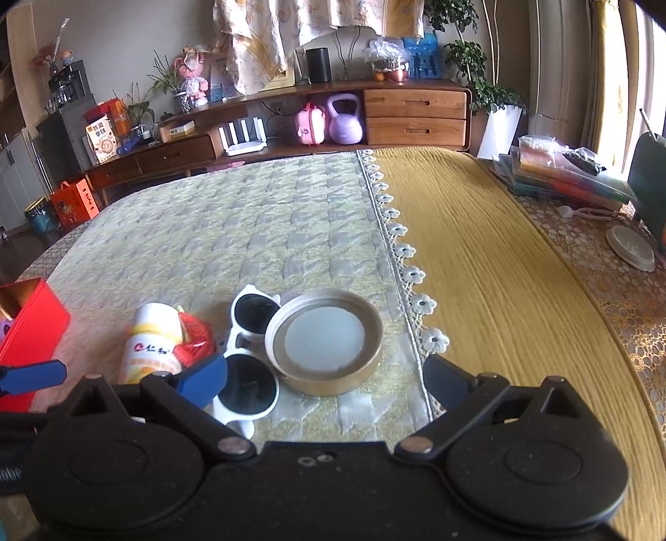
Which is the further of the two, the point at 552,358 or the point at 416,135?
the point at 416,135

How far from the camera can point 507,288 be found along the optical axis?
0.235m

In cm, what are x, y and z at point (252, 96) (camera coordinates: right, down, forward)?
(-40.1, -101.8, 143.4)

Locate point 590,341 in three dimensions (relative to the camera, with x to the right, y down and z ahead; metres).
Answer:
(0.212, 0.046, 0.180)

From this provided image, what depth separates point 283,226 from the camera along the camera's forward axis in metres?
0.343

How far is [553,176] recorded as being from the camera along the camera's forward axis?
32.2cm

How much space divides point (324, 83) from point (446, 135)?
698 millimetres

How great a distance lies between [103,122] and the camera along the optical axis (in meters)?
1.554

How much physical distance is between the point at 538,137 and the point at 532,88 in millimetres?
1269

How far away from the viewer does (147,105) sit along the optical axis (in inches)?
64.18

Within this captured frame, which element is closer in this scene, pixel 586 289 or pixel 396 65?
pixel 586 289

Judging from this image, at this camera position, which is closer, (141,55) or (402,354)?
(402,354)

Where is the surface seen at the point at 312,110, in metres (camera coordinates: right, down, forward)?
(-0.072, -0.872, 1.393)

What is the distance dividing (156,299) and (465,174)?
0.430 metres

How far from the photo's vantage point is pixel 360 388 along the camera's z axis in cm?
18.9

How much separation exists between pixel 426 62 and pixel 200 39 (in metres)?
1.326

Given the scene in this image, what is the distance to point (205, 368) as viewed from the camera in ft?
0.346

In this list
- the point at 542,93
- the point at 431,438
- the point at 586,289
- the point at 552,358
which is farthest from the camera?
the point at 542,93

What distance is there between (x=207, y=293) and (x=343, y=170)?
27.9 cm

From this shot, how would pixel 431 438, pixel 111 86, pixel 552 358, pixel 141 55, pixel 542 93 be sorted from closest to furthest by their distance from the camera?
pixel 431 438
pixel 552 358
pixel 542 93
pixel 141 55
pixel 111 86

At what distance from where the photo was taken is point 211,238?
13.64 inches

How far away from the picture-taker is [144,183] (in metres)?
1.979

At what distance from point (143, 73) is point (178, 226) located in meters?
2.019
